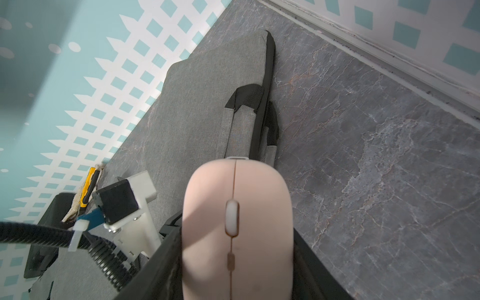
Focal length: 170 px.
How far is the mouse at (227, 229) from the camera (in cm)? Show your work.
Actual size ≈ 5.3 cm
Edges: (181, 229), (293, 229)
Apparent size = 293 − 181 = 112 px
Depth = focal length × actual size ÷ apparent size = 170 × 5.3 ÷ 112 = 8.0 cm
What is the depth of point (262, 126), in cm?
26.4
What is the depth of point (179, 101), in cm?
38.6
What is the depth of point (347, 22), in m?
0.25
